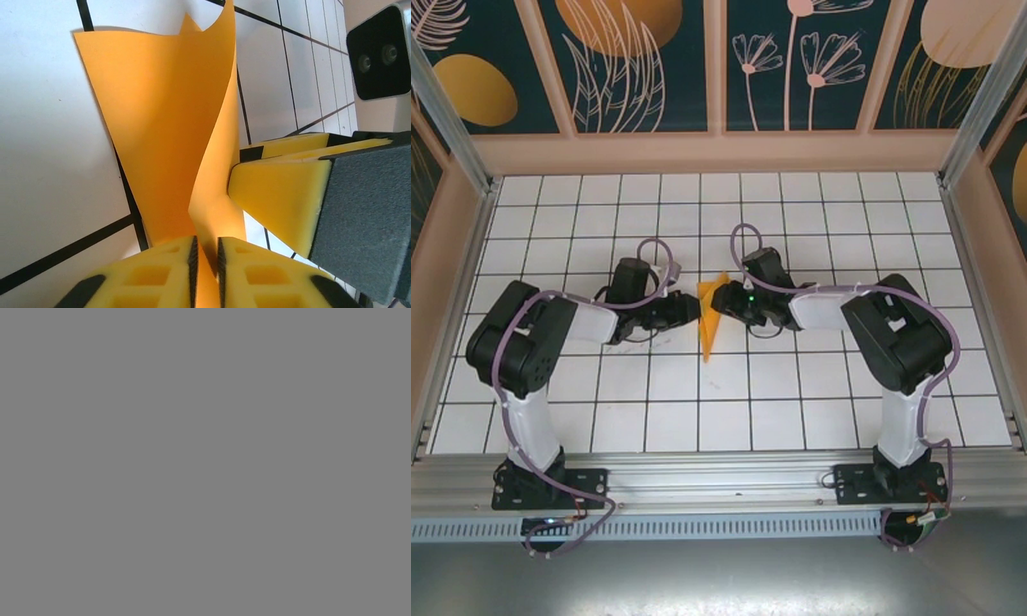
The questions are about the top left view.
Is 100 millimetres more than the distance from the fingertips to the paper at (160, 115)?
Yes.

